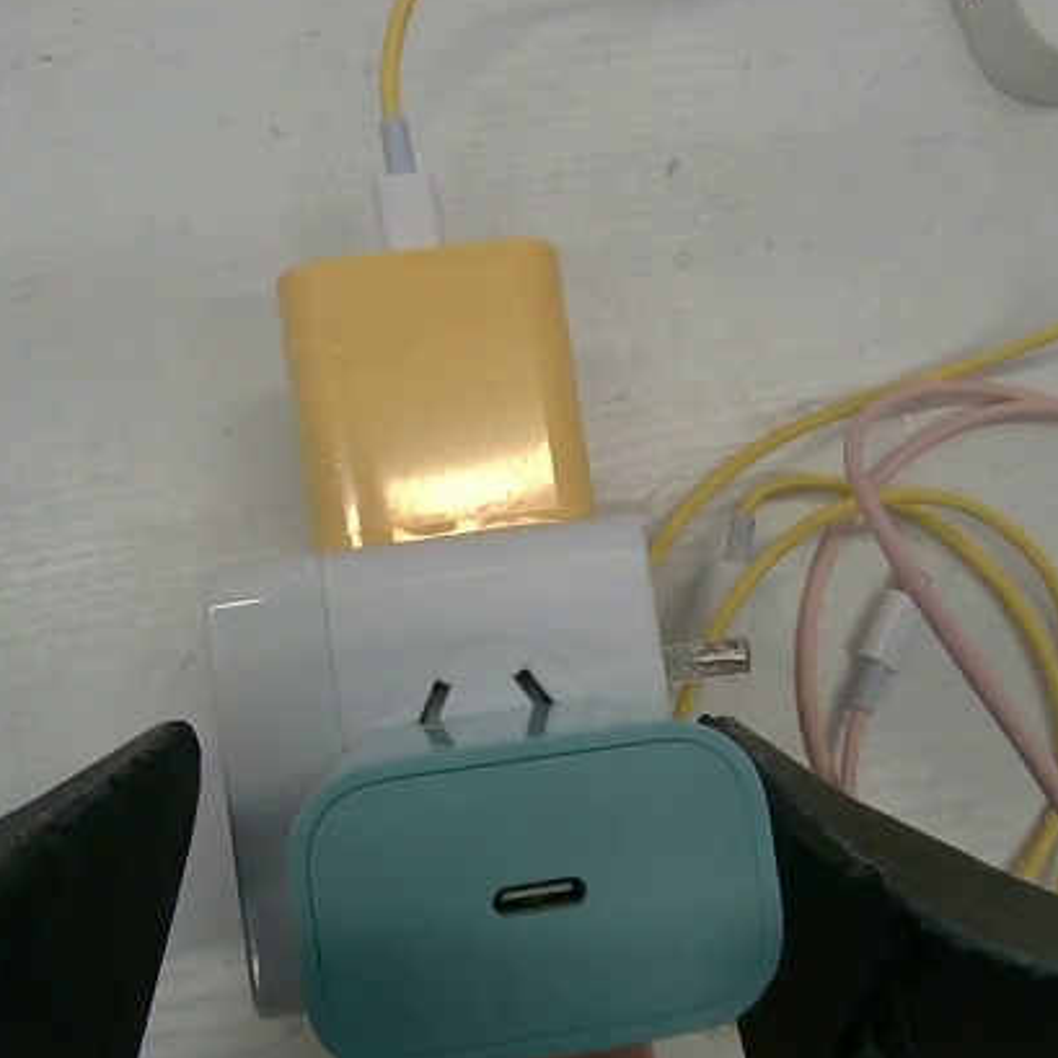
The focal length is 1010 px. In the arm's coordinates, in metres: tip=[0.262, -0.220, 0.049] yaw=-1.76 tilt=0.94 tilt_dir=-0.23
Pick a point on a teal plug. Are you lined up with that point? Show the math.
Teal plug: pixel (539, 904)
Where the gripper would land, going straight down: (447, 741)
Error right in the image ≈ 0.007 m
Error up in the image ≈ -0.010 m
Image right, in the arm's axes = (cos(yaw), sin(yaw)) = (cos(-1.76), sin(-1.76)) = (-0.188, -0.982)
Image up, in the arm's axes = (-sin(yaw), cos(yaw)) = (0.982, -0.188)
Move = error right × image right + error up × image up = 0.007 × (-0.188, -0.982) + (-0.010) × (0.982, -0.188) = (-0.011, -0.005) m
Target = tip + move = (0.262, -0.220) + (-0.011, -0.005) = (0.251, -0.225) m
Length of the move = √((-0.011)² + (-0.005)²) = 0.012 m
Lined up (within 0.02 m)? 0.012 < 0.02, so yes
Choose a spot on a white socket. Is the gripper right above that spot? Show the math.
White socket: pixel (397, 619)
Where the gripper would land, going straight down: (447, 741)
Error right in the image ≈ -0.007 m
Error up in the image ≈ 0.016 m
Image right, in the arm's axes = (cos(yaw), sin(yaw)) = (cos(-1.76), sin(-1.76)) = (-0.188, -0.982)
Image up, in the arm's axes = (-sin(yaw), cos(yaw)) = (0.982, -0.188)
Move = error right × image right + error up × image up = -0.007 × (-0.188, -0.982) + 0.016 × (0.982, -0.188) = (0.017, 0.004) m
Target = tip + move = (0.262, -0.220) + (0.017, 0.004) = (0.279, -0.216) m
Length of the move = √(0.017² + 0.004²) = 0.017 m
Lined up (within 0.02 m)? 0.017 < 0.02, so yes
